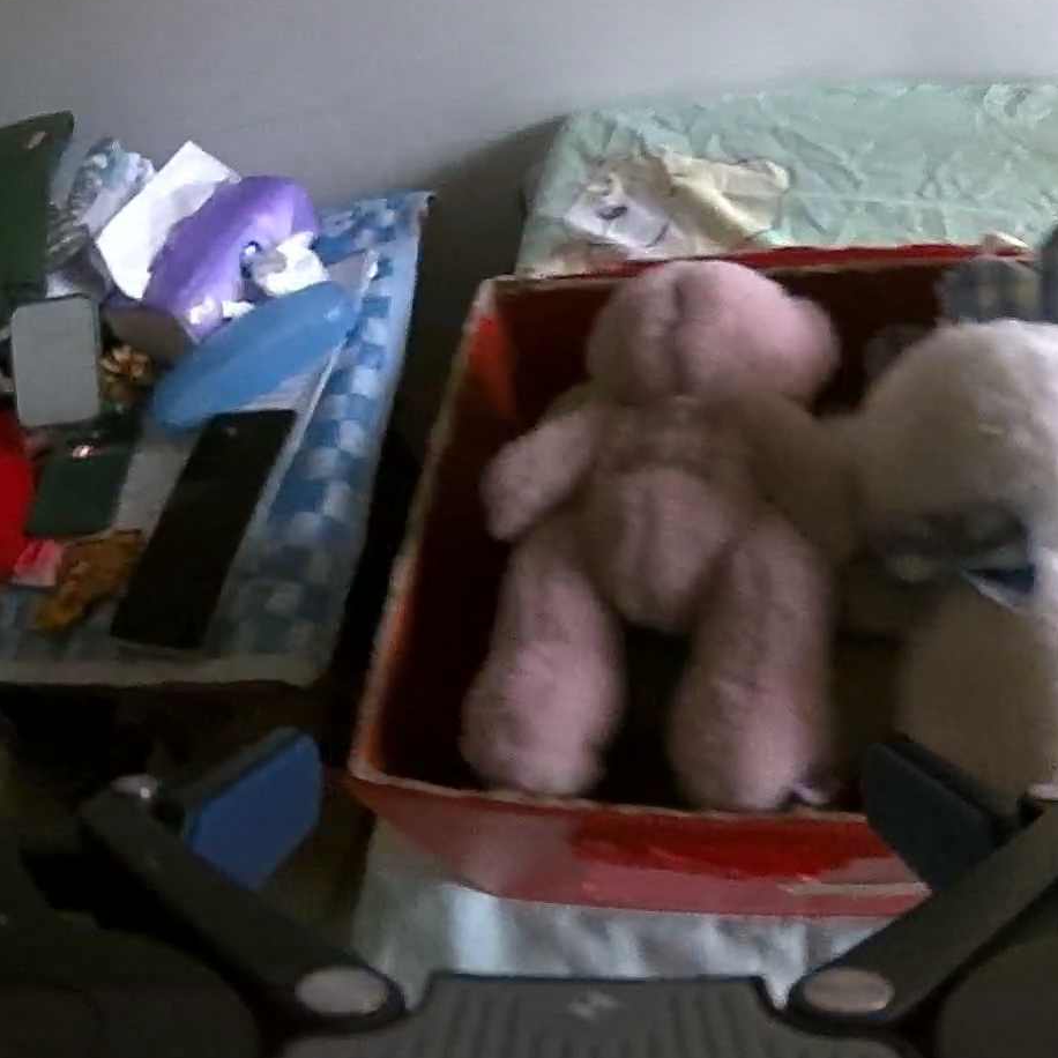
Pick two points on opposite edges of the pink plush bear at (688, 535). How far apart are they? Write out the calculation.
Real size ≈ 8.9 cm
Opposite edges: (489, 530), (842, 539)
Size in pixels = sqrt((842 - 489)^2 + (539 - 530)^2) = 353 px
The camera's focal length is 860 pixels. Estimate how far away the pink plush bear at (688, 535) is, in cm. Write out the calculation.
Distance = focal length * real size / size in pixels = 860 * 8.9 / 353 = 21.7 cm
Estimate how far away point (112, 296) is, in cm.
52.3
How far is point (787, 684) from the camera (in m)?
0.191
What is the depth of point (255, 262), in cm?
54.2
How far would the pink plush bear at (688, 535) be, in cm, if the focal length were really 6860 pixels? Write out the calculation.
Distance = focal length * real size / size in pixels = 6860 * 8.9 / 353 = 173.0 cm
